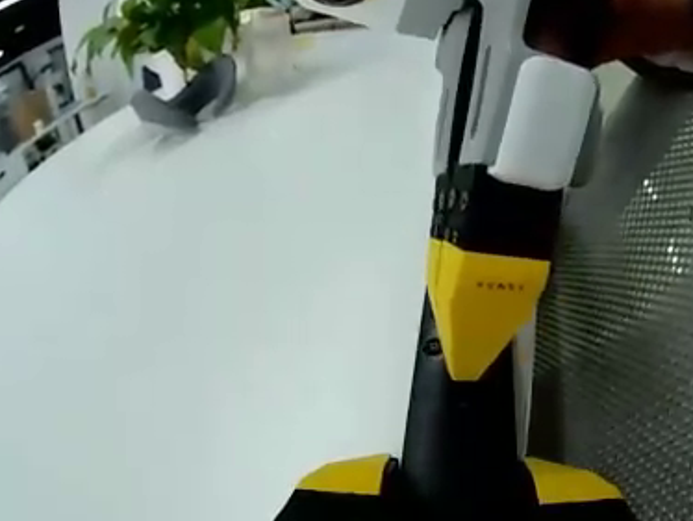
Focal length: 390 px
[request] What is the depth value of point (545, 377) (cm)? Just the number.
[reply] 16.4
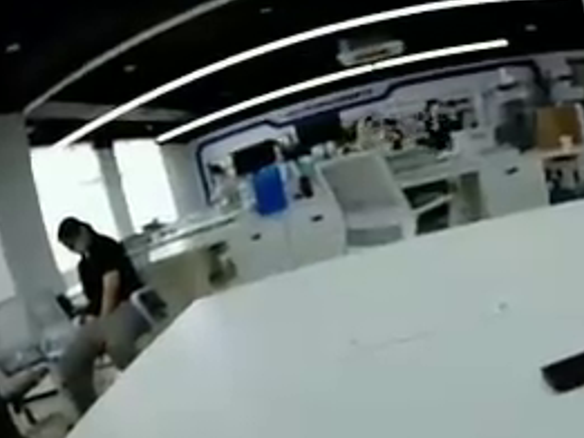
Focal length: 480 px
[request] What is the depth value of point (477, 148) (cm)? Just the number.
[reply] 316.5
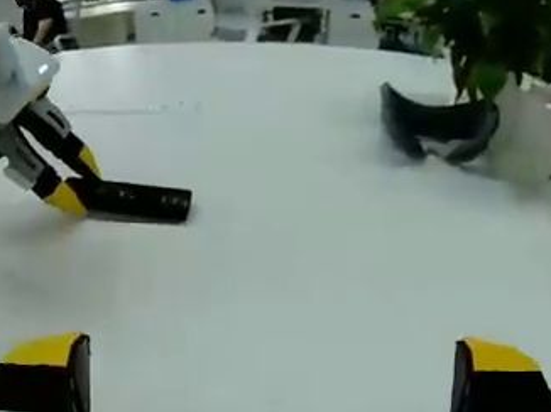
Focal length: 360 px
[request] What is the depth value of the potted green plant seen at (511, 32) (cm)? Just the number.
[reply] 34.5
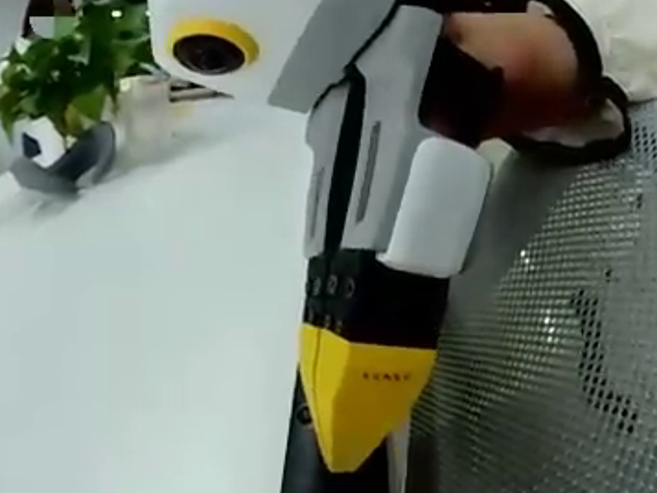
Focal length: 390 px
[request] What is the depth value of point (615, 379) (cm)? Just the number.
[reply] 10.3
